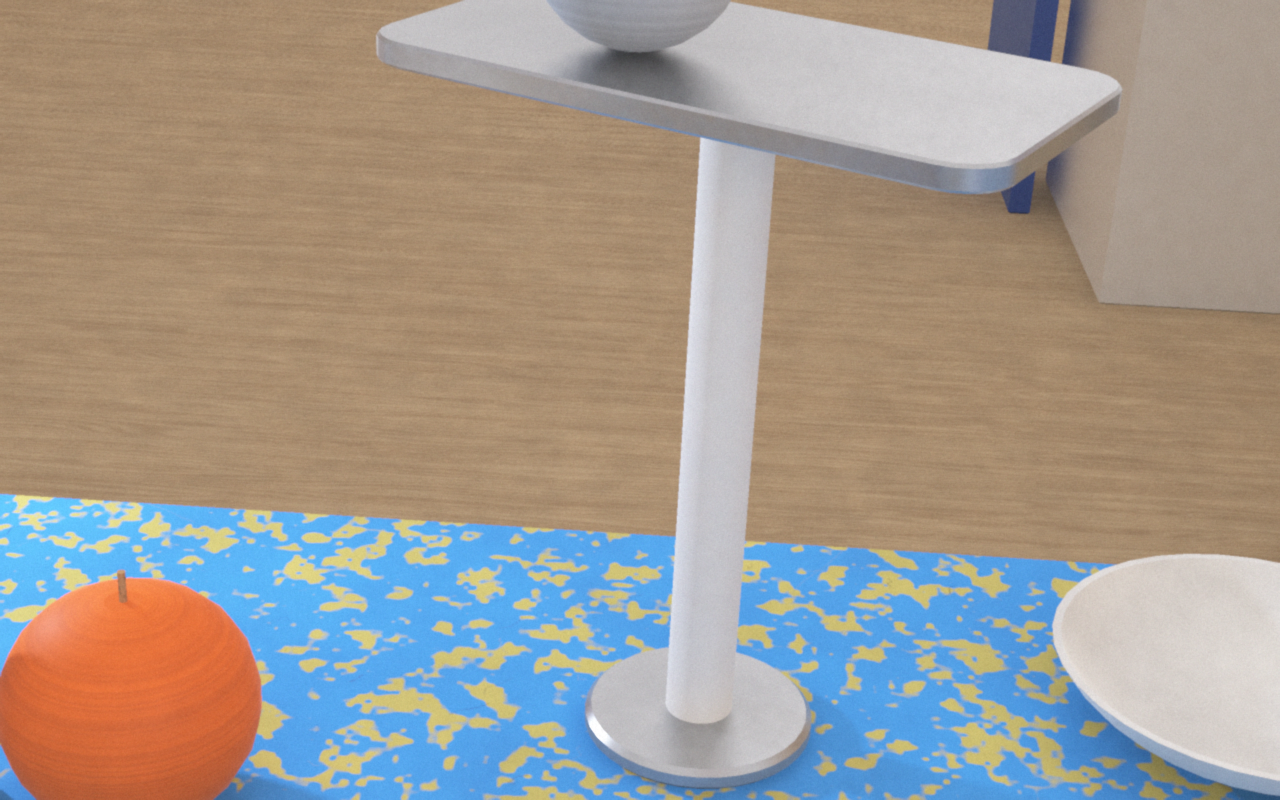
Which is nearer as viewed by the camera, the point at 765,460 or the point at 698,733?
the point at 698,733

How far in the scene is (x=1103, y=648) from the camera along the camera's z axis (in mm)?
706

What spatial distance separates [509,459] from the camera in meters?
2.42

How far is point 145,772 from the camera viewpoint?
0.57 m

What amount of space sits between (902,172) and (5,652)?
38.1 cm

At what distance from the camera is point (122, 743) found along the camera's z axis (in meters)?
0.57

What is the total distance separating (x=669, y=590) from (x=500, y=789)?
0.465ft

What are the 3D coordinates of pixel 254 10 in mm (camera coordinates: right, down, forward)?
(-853, -862, 4324)

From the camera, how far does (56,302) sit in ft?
9.18

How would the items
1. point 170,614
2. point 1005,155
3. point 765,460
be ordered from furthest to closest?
point 765,460
point 170,614
point 1005,155

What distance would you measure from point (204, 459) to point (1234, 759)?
186.9cm

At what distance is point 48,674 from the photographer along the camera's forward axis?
0.57 meters

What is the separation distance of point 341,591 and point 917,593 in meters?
0.22

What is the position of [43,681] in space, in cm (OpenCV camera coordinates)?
(-17.4, 8.2, 57.2)

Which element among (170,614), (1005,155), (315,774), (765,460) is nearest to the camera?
(1005,155)

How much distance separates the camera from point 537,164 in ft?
11.33

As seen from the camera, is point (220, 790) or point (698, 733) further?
point (698, 733)

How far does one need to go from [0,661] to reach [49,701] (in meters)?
0.13

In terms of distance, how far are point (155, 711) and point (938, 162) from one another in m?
0.28

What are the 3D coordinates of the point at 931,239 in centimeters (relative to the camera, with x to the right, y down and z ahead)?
(47.7, -26.3, 320.0)

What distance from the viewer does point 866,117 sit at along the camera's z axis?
52.2 centimetres

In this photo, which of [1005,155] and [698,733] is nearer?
[1005,155]

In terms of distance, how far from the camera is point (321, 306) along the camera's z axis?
2828 millimetres
